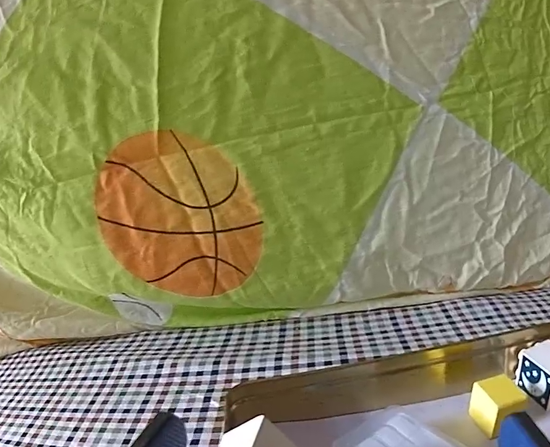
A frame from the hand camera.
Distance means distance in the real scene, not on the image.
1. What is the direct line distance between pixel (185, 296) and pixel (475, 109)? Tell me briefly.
I get 34.0 cm.
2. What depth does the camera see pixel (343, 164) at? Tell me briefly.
That's 33.7 cm.
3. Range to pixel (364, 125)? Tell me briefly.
It's roughly 33.1 cm from the lens.
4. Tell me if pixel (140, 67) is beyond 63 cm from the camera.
No.
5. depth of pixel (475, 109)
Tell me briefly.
About 33.1 cm from the camera.
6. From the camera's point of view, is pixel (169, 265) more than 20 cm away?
Yes.
